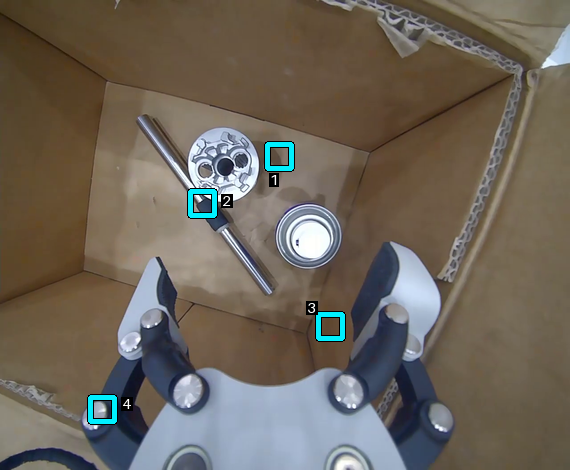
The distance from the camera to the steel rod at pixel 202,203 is 214 mm.
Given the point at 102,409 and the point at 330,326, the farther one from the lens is the point at 330,326.
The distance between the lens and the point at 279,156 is 223 mm.
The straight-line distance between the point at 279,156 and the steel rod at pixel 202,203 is 92 mm.
